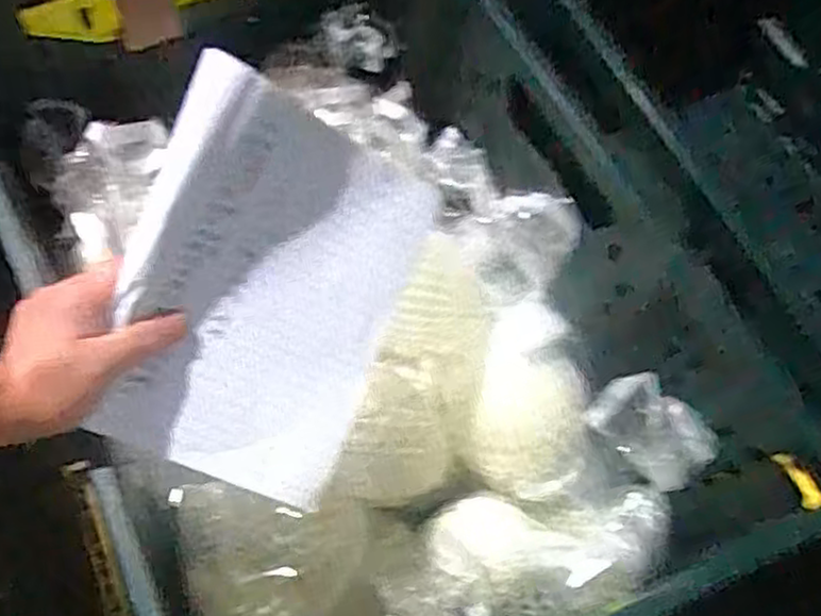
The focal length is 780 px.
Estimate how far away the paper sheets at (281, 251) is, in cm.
44.2
